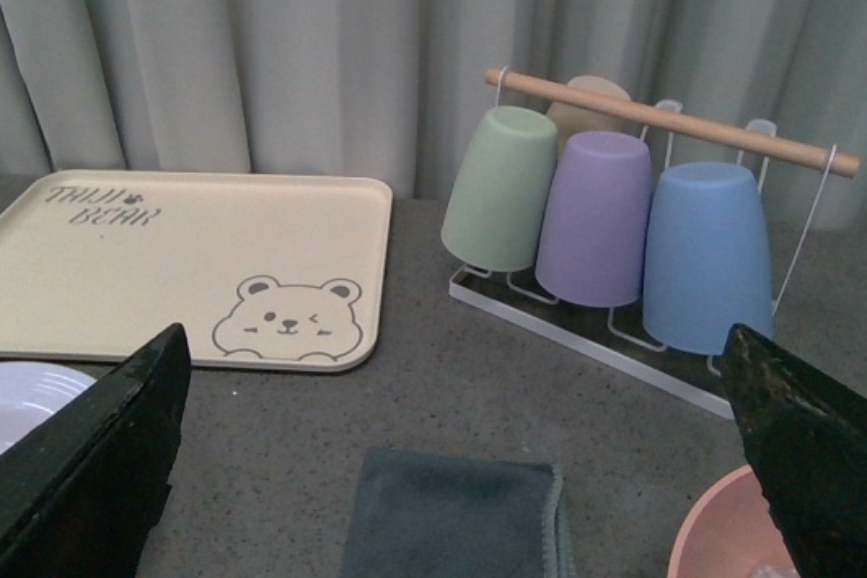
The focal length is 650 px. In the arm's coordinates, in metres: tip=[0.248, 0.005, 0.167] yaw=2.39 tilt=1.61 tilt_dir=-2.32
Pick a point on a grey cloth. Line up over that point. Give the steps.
Grey cloth: pixel (442, 516)
Where the gripper would land: below the picture
Error right in the picture ≈ 0.017 m
Error up in the picture ≈ 0.159 m
Picture right, in the arm's axes = (cos(yaw), sin(yaw)) = (cos(2.39), sin(2.39)) = (-0.731, 0.683)
Picture up, in the arm's axes = (-sin(yaw), cos(yaw)) = (-0.683, -0.731)
Move = error right × picture right + error up × picture up = 0.017 × (-0.731, 0.683) + 0.159 × (-0.683, -0.731) = (-0.121, -0.105) m
New position = tip + move = (0.248, 0.005) + (-0.121, -0.105) = (0.127, -0.100) m
Length of the move = √((-0.121)² + (-0.105)²) = 0.160 m
Already lined up (within 0.02 m)? 0.160 ≥ 0.02, so no
